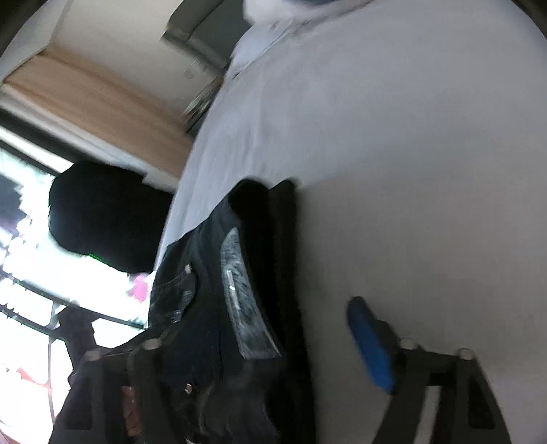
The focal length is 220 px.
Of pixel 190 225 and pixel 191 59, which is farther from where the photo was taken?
pixel 191 59

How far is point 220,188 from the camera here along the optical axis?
0.369m

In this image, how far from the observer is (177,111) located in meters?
1.693

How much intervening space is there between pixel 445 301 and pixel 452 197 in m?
0.067

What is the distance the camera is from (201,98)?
1480mm

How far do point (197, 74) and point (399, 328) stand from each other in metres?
1.950

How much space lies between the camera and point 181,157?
1.579m

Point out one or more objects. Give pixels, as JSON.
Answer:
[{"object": "pants", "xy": [221, 315]}, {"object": "bright window", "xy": [25, 250]}]

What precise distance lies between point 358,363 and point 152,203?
1.179 metres

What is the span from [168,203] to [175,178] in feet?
1.511

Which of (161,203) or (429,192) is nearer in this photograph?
(429,192)

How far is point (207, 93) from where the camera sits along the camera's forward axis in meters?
1.477

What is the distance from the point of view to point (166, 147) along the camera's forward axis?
4.935ft

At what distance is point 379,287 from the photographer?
129 millimetres

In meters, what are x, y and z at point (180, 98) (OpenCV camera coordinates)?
(-0.804, -1.073, 1.611)

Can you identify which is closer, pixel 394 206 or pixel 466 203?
pixel 466 203

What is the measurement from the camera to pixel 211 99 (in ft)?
4.679

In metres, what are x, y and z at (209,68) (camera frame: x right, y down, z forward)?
(-0.485, -1.165, 1.361)
